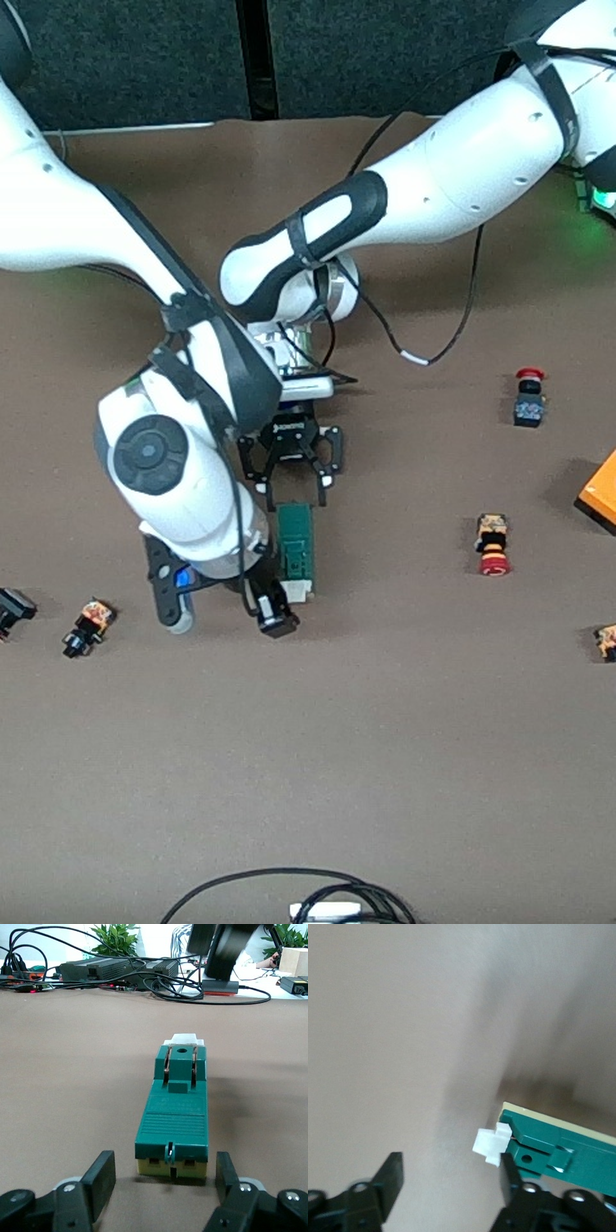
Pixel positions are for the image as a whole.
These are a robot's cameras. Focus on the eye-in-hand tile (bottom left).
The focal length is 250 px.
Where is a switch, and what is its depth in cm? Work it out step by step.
Position in the image: (175, 1117)
Endpoints: (145, 1106), (207, 1106)
Apparent span = 207 − 145 = 62 px
True span ≈ 4.3 cm
Distance from the camera = focal length × true span / apparent span = 250 × 4.3 / 62 = 17.3 cm
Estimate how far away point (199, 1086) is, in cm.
19.2
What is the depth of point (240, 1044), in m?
0.345
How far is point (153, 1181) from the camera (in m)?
0.154
